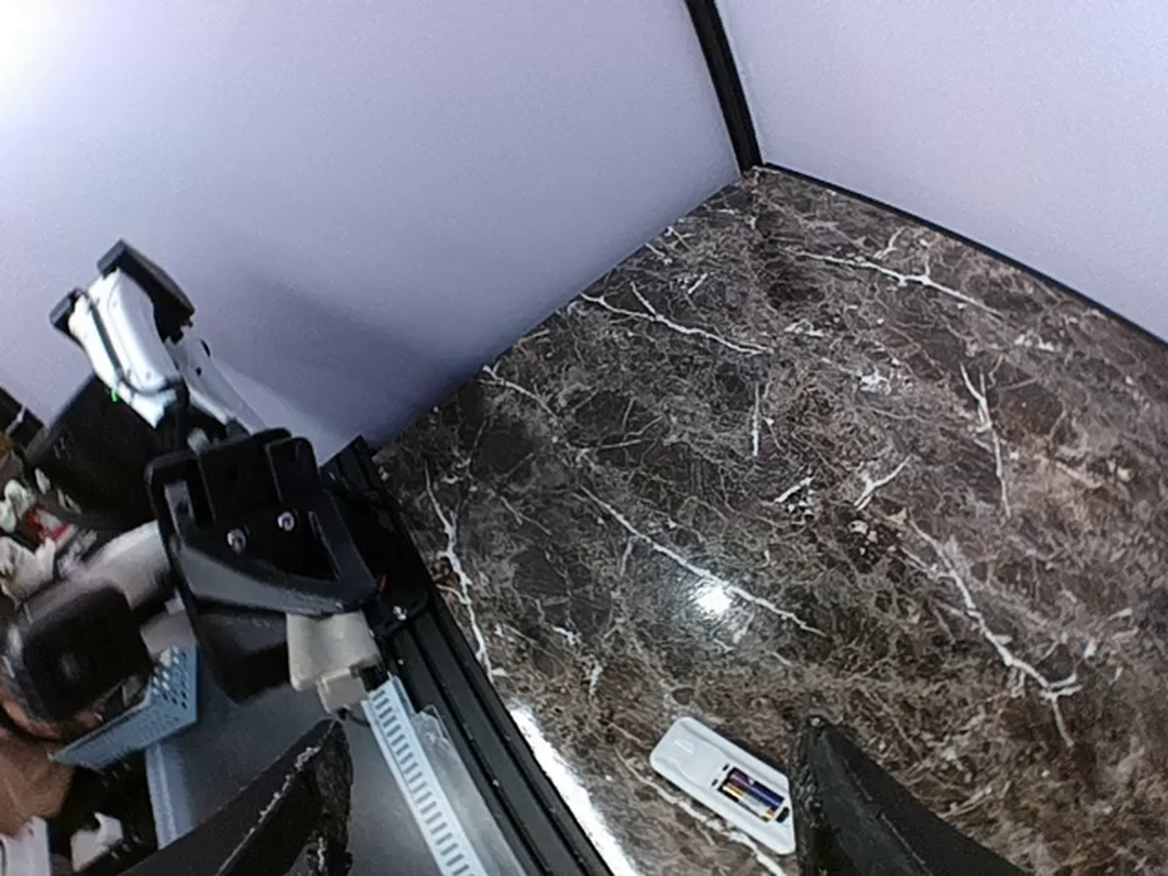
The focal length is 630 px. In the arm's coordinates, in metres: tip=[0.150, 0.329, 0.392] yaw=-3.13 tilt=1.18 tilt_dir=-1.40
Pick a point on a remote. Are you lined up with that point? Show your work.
Remote: at (703, 763)
Spot straight below the gripper: (758, 838)
Gap right in the image ≈ -0.035 m
Gap up in the image ≈ 0.061 m
Image right, in the arm's axes = (cos(yaw), sin(yaw)) = (cos(-3.13), sin(-3.13)) = (-1.000, -0.012)
Image up, in the arm's axes = (-sin(yaw), cos(yaw)) = (0.012, -1.000)
Move = gap right * image right + gap up * image up = -0.035 * (-1.000, -0.012) + 0.061 * (0.012, -1.000) = (0.036, -0.061) m
Target = tip + move = (0.150, 0.329) + (0.036, -0.061) = (0.186, 0.268) m
Distance to move = sqrt(0.036^2 + (-0.061)^2) = 0.071 m
Lined up (within 0.02 m)? 0.071 >= 0.02, so no
